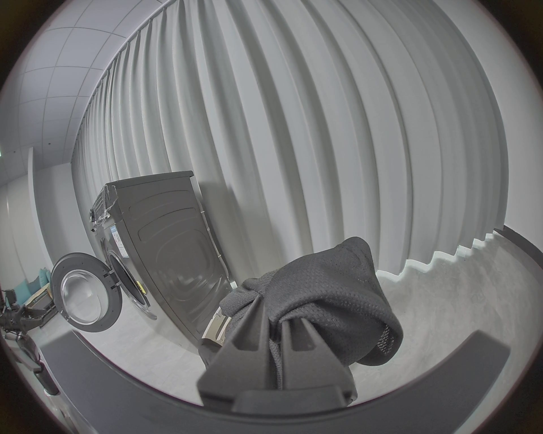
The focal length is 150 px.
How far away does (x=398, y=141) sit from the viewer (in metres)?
0.488

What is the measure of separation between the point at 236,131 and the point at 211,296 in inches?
33.30

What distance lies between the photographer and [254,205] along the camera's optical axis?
31.15 inches

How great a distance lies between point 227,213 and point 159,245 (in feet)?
1.490

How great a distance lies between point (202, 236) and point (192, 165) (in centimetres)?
43.0

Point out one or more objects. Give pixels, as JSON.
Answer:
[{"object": "fabric", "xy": [334, 294]}]

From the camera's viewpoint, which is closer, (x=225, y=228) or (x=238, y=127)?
(x=238, y=127)

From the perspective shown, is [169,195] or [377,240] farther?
[377,240]

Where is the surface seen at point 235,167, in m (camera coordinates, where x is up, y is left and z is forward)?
(0.254, 0.186, 0.718)

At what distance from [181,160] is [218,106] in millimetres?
413

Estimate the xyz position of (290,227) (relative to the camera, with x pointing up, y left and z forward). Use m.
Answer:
(-0.055, -0.096, 0.747)

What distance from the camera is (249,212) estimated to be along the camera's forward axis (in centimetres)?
78.6

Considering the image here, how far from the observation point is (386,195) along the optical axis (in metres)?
0.618

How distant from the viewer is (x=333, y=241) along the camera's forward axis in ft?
2.340

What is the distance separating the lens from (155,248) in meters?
0.427

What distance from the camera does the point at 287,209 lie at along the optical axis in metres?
0.721

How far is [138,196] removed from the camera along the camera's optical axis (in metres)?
0.390

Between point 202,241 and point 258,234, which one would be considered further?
point 258,234
